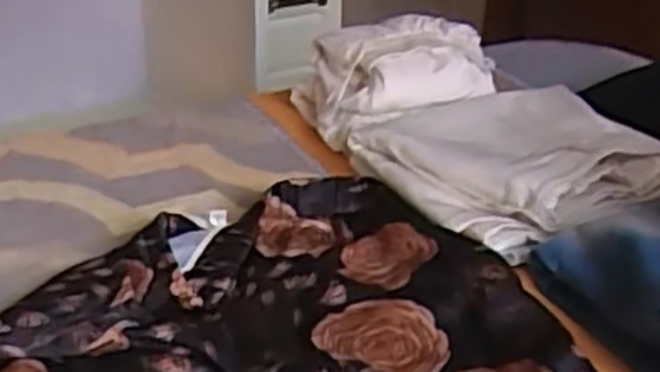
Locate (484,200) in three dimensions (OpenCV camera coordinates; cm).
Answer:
(14.3, 1.3, 85.0)

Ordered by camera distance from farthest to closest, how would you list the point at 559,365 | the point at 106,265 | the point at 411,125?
the point at 411,125 → the point at 106,265 → the point at 559,365

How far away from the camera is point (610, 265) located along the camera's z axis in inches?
29.35

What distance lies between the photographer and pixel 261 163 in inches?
40.04

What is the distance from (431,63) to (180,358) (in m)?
0.480

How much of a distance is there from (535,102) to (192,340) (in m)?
0.512

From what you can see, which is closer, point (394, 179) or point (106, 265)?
point (106, 265)

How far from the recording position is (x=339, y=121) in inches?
40.52

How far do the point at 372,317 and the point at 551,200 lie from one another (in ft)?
0.670

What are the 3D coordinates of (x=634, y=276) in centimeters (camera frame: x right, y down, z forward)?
(24.1, 7.2, 72.8)

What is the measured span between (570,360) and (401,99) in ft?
1.327

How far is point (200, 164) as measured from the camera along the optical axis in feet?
3.273

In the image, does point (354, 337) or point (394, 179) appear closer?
point (354, 337)

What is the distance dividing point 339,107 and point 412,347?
372 mm

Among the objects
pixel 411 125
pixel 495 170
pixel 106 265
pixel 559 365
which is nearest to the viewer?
pixel 559 365

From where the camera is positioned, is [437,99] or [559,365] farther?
[437,99]

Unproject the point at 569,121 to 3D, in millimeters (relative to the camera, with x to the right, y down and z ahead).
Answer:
(255, -69, 977)

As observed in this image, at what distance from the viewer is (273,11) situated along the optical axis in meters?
1.805

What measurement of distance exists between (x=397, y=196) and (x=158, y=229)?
0.760 feet

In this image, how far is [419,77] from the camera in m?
1.013

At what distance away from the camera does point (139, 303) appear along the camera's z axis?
71.7 cm

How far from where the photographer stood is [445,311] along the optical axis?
752 mm

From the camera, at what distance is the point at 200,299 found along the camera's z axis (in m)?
0.735
